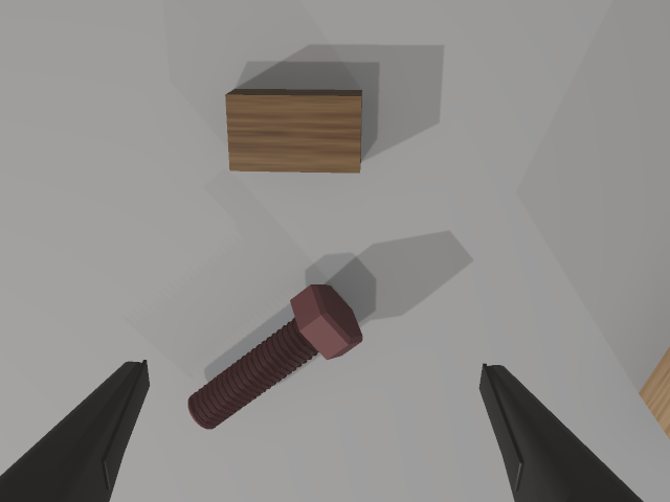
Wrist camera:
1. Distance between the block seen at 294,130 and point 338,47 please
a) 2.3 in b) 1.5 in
b
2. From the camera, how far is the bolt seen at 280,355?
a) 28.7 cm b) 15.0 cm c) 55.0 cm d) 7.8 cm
a
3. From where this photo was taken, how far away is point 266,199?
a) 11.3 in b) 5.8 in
a
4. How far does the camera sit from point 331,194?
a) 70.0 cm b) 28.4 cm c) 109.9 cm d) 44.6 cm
b
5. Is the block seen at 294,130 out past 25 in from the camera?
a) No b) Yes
a
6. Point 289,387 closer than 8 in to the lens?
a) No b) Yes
a
